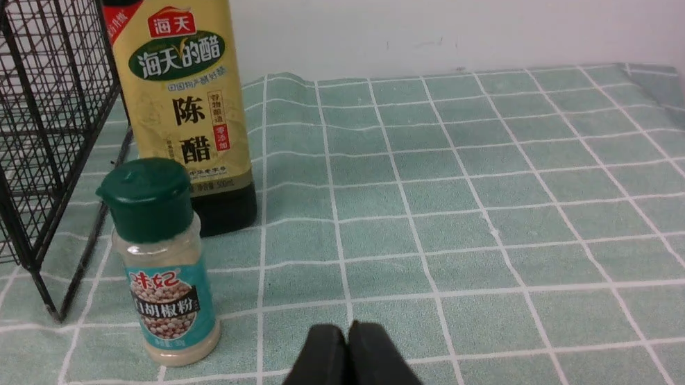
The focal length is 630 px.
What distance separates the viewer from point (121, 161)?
0.486m

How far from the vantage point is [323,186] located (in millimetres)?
453

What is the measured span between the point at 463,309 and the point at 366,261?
0.068m

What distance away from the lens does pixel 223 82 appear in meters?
0.354

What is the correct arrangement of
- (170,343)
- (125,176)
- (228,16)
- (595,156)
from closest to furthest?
(125,176)
(170,343)
(228,16)
(595,156)

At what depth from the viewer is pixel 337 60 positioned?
23.19 inches

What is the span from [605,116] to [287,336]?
1.119 ft

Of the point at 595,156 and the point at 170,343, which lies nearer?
the point at 170,343

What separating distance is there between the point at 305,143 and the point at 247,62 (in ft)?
0.437

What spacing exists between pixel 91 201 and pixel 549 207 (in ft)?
1.040

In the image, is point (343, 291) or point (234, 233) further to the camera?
point (234, 233)

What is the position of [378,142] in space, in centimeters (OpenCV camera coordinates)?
(2.9, -4.0, 50.4)

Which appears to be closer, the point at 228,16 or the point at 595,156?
the point at 228,16

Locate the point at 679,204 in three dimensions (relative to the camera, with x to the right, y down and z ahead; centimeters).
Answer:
(22.3, 0.8, 42.5)

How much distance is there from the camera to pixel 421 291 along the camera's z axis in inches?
14.21

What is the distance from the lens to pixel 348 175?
464mm

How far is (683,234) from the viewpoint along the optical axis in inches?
15.65

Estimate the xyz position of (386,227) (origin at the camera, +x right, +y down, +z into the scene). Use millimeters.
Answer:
(29, 23, 413)

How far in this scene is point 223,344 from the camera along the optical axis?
13.08 inches

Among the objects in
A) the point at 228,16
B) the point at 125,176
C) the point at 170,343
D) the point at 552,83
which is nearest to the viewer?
the point at 125,176

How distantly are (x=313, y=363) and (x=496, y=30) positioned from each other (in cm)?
53.6

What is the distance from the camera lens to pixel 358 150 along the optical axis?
494 millimetres

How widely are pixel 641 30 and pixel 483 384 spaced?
0.426 meters
